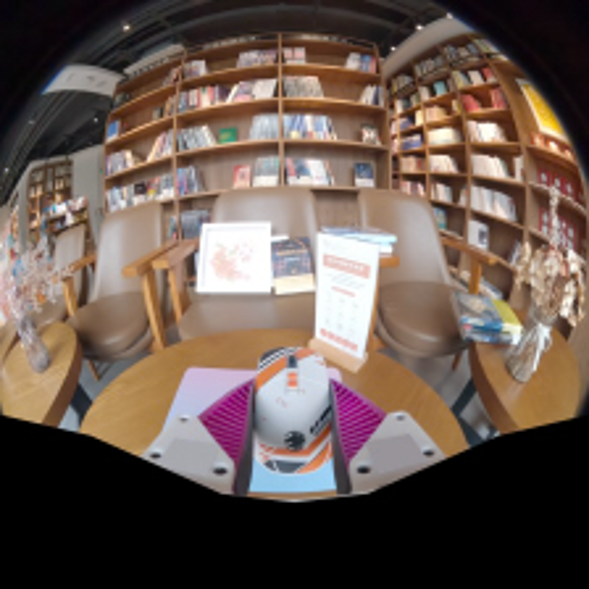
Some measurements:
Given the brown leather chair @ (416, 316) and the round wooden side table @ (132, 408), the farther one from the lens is the brown leather chair.
